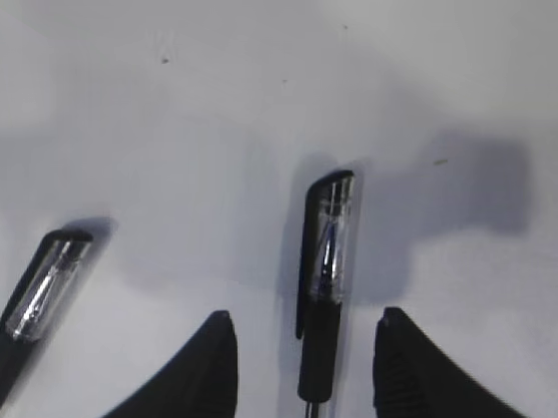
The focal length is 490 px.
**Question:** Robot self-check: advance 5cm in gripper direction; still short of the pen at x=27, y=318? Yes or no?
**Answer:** no

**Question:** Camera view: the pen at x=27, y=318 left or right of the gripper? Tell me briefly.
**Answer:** Left!

